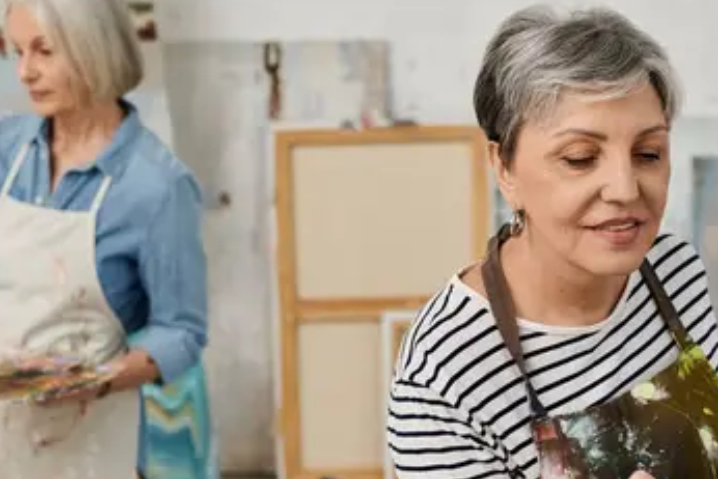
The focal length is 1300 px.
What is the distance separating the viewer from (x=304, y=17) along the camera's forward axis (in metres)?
3.84

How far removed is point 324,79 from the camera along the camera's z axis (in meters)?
3.85

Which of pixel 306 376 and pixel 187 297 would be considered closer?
pixel 187 297

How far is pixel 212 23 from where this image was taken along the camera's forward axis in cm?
384

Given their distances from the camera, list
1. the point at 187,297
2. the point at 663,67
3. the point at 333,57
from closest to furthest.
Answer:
the point at 663,67 → the point at 187,297 → the point at 333,57

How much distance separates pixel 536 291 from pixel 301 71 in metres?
2.52

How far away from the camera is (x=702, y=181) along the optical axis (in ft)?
12.5

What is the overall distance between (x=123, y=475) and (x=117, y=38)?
79 centimetres

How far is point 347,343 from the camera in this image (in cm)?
393

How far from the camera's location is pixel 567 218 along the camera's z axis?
132 cm

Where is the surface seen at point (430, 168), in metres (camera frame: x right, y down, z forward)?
(0.21, -0.21, 3.86)

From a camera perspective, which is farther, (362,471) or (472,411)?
(362,471)

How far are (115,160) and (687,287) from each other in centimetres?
112

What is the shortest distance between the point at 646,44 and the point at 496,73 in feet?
0.50

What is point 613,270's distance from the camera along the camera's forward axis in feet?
4.35

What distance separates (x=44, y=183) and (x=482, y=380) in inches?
47.6

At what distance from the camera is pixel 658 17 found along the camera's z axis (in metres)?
3.83

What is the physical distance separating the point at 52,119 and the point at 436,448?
4.24 feet

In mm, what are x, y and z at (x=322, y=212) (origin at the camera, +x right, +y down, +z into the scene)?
(-109, -81, 3873)

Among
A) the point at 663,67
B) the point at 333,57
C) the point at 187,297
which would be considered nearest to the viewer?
the point at 663,67

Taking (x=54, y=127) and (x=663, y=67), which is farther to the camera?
(x=54, y=127)

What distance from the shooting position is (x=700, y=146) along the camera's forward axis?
382cm

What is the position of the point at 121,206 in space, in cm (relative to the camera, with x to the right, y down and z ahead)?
(-42, -6, 226)
